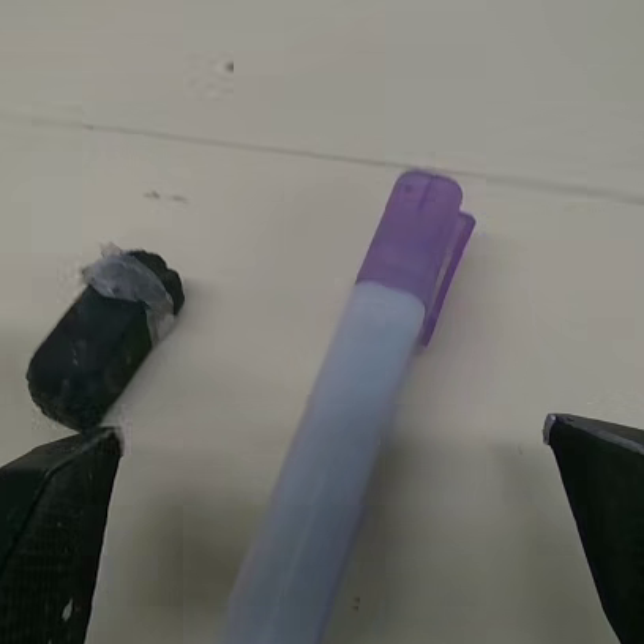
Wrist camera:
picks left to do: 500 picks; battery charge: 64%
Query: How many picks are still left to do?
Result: There are 500 picks left to do.
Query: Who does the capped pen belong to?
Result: Can't tell from the photo.
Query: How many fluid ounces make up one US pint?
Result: One US pint is 16 US fluid ounces.
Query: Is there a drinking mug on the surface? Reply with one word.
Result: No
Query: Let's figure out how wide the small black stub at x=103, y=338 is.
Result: 1.9 centimetres
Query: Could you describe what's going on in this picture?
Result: A pen or marker and a short dark piece with a cloudy wrapping at one end lie on a pale, slightly marked surface. Two dark gripper fingers reach in from the left and right edges.
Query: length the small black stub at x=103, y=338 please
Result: 4.2 centimetres
